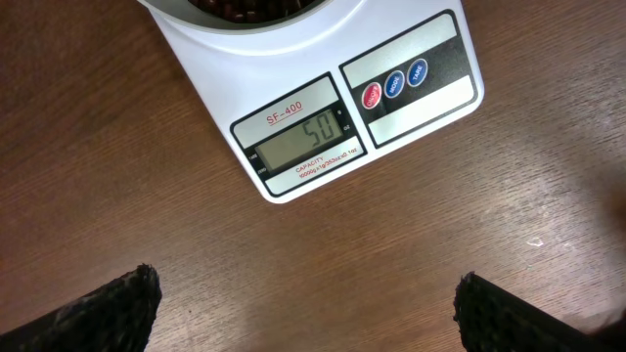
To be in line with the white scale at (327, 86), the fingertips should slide 0.8 cm right.
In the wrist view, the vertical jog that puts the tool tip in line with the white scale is 3.8 cm up.
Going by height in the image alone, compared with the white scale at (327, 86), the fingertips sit lower.
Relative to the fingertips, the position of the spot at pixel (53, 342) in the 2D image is lower.
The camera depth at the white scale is 18.5 cm.
